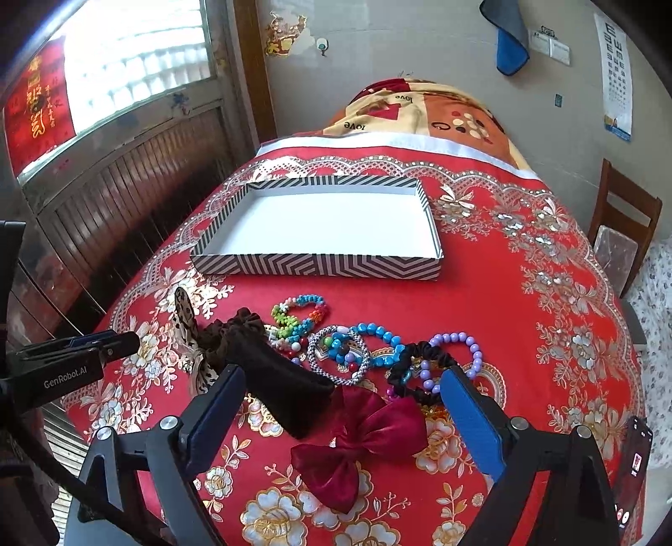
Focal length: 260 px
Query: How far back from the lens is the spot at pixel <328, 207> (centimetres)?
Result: approximately 42.3 cm
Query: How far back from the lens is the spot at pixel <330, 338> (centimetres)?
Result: approximately 24.1 cm
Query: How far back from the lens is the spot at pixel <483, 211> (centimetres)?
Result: approximately 40.1 cm
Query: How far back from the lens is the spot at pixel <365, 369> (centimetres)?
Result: approximately 21.7 cm
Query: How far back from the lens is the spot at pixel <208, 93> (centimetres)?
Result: approximately 50.7 cm
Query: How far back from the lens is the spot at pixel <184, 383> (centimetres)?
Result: approximately 23.3 cm
